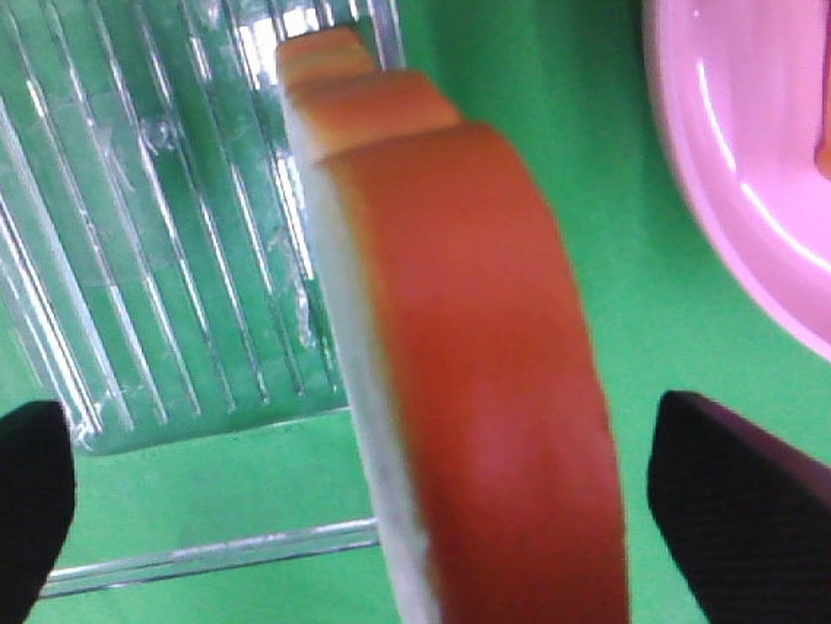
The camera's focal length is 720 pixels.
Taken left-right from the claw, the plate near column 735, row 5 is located 8.9 cm right.
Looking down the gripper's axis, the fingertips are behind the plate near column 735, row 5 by 7.7 cm.
